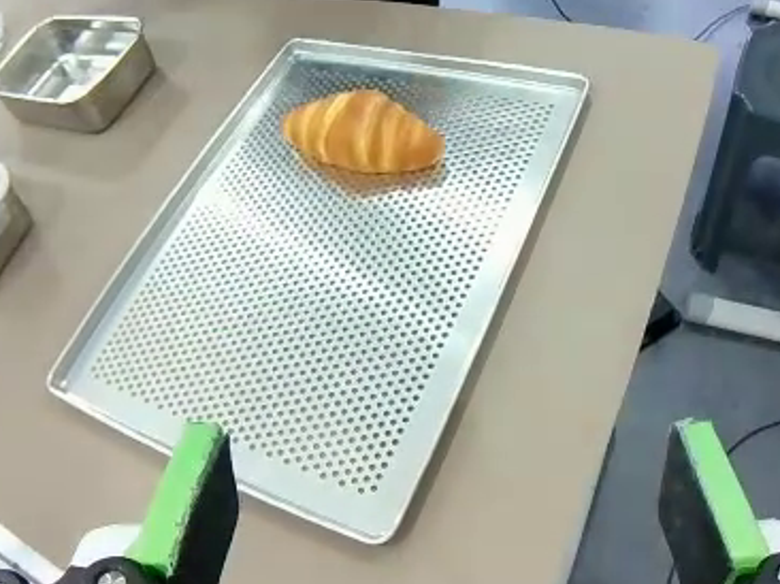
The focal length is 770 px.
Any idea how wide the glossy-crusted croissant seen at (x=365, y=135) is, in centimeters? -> 7.1 centimeters.
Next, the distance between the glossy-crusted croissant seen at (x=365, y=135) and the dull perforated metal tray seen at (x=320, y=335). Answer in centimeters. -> 16.0 centimeters.
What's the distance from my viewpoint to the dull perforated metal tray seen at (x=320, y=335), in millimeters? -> 533 millimeters.
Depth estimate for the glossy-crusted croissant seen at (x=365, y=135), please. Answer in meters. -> 0.592 meters.
